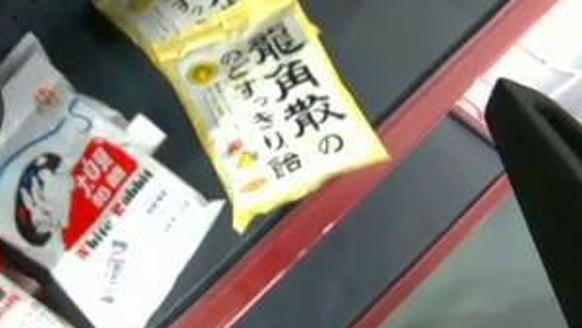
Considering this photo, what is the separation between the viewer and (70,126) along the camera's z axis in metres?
0.500

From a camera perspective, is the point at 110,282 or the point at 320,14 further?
the point at 320,14

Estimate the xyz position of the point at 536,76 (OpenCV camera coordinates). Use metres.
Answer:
(0.379, -0.139, 1.066)

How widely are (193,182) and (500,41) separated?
0.301m

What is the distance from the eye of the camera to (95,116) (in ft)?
1.658

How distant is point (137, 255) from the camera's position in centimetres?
48.3

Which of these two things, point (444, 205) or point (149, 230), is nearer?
point (149, 230)

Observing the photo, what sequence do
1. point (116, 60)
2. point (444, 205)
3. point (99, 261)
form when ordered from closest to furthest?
point (99, 261) → point (116, 60) → point (444, 205)

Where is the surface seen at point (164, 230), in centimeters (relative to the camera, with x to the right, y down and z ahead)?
(-10.0, 5.2, 49.1)

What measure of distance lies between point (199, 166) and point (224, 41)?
11.7 cm

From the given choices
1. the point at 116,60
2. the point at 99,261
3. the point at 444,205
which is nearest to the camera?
the point at 99,261

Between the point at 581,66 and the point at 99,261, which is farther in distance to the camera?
the point at 581,66

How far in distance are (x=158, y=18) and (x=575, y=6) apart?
0.798 metres

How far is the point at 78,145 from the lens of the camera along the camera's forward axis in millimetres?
495

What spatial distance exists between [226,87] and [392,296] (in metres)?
0.484

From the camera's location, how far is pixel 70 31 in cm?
59.6

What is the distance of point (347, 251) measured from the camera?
902 mm

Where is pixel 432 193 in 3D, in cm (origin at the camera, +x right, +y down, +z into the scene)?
(19.0, 4.1, 92.9)

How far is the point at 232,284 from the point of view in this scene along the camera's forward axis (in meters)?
0.498

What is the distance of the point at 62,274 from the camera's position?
47.4cm

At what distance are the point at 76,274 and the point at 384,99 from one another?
0.939ft

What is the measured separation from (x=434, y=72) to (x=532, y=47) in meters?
0.590

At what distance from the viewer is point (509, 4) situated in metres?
0.582
